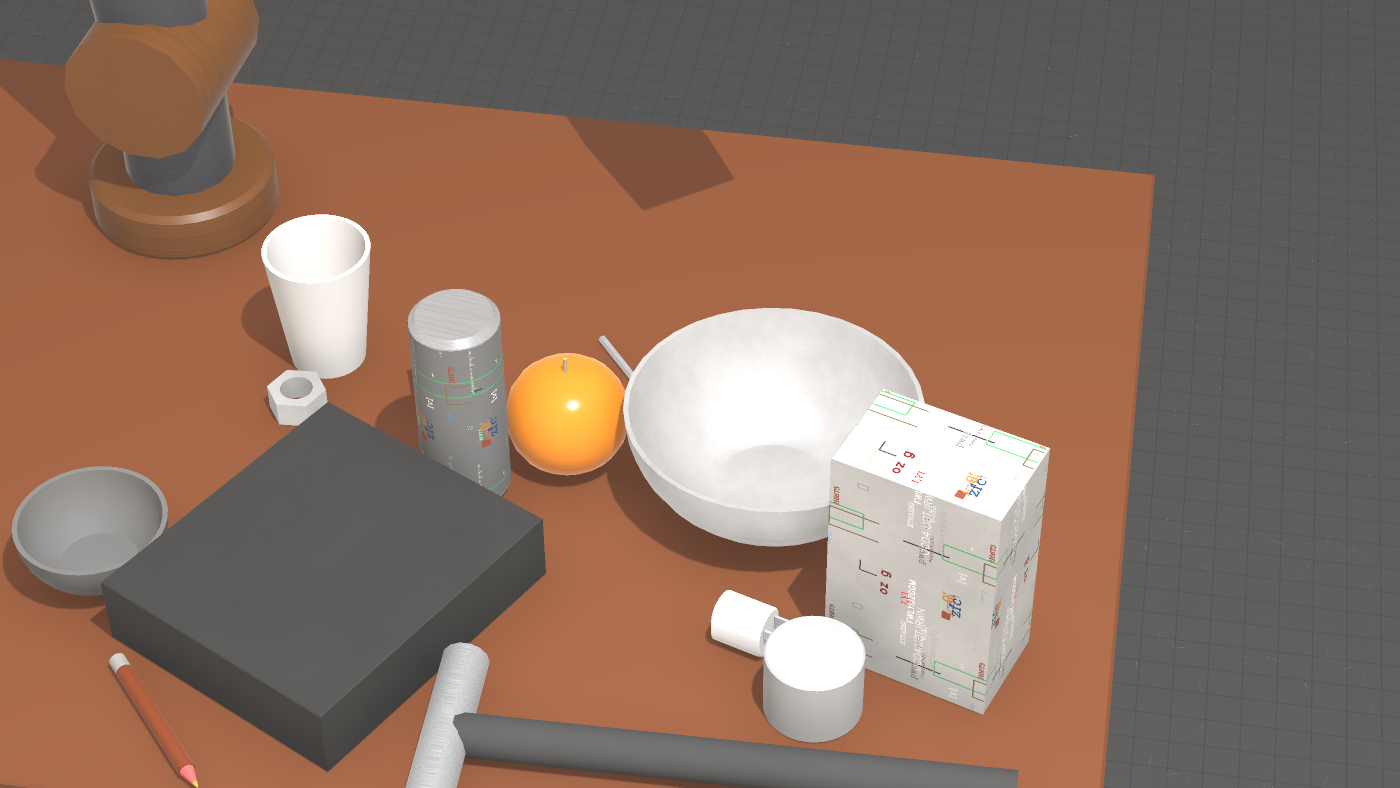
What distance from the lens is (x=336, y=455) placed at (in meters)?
1.644

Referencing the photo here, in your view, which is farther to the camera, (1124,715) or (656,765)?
(1124,715)

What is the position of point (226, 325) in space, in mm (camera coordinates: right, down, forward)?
(-305, -44, 1802)

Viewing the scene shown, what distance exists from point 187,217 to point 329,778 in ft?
1.529

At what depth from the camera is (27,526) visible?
162.9cm

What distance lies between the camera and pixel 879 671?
62.02 inches

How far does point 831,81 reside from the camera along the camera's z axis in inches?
126.22

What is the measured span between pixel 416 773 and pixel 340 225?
40.4cm

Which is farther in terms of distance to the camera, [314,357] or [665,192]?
[665,192]

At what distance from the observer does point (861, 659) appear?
60.08 inches

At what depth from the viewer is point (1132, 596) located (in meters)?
2.605

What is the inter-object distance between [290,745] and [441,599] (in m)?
0.115

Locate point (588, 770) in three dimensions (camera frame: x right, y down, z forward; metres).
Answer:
(-0.060, 0.204, 1.516)

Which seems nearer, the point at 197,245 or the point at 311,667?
the point at 311,667

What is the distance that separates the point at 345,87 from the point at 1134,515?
107.7 centimetres

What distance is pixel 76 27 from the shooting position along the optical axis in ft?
10.800

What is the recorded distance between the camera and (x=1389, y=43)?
325.7cm
